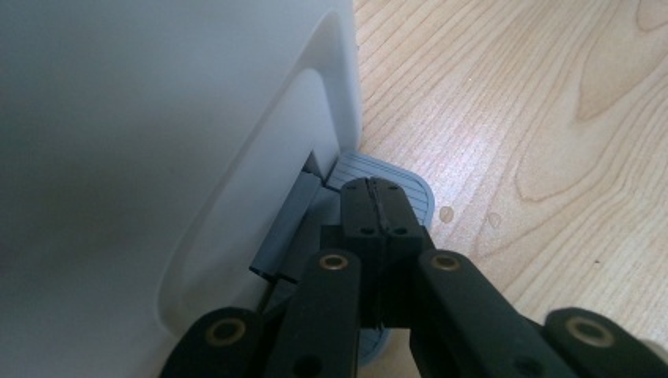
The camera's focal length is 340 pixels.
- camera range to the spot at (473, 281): 64 mm
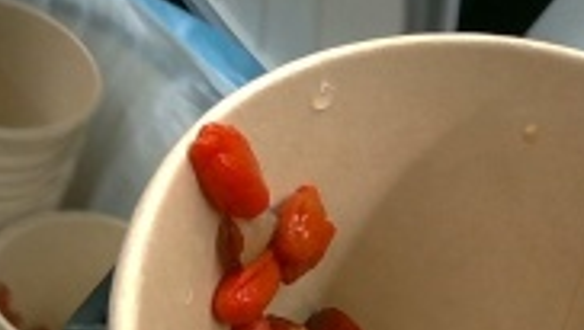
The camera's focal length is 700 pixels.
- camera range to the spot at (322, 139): 103 mm
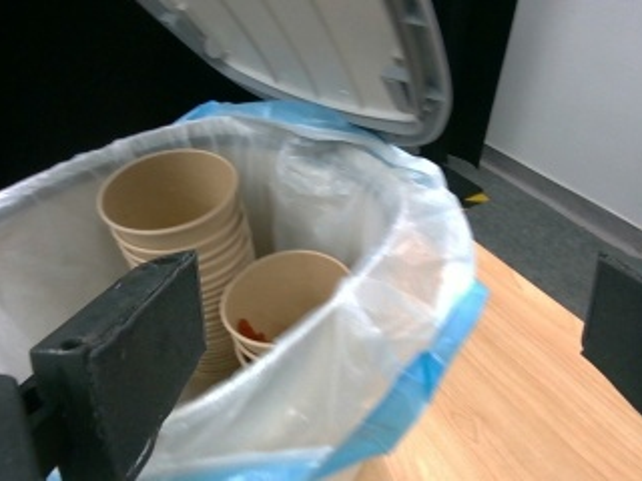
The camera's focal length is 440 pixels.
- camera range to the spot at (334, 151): 259 mm
